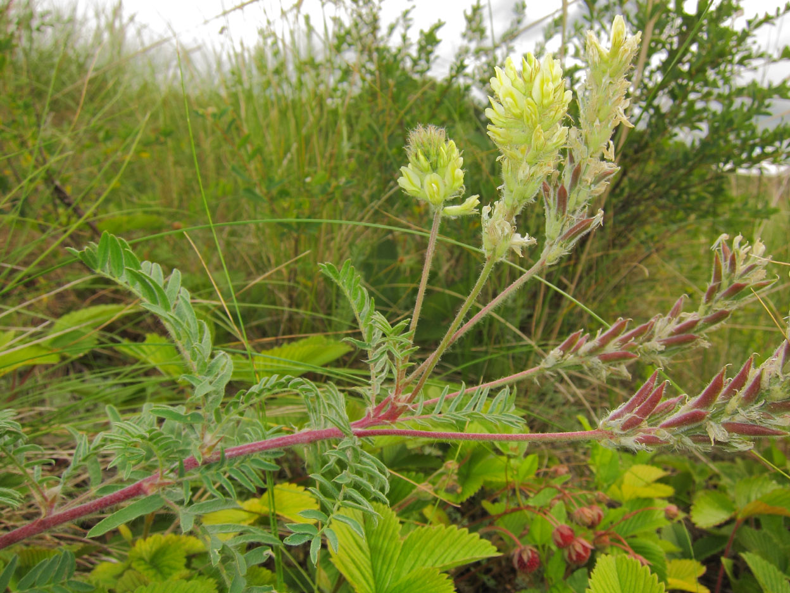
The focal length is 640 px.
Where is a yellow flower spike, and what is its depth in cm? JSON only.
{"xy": [526, 125], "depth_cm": 17.9}
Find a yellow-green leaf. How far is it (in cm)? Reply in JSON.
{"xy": [640, 484], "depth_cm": 30.4}
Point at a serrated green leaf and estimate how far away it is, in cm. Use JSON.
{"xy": [443, 548], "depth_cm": 22.1}
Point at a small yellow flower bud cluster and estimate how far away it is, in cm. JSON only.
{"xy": [591, 138], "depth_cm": 19.2}
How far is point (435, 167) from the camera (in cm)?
19.3
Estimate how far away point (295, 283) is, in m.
0.445
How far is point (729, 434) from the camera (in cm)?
18.0
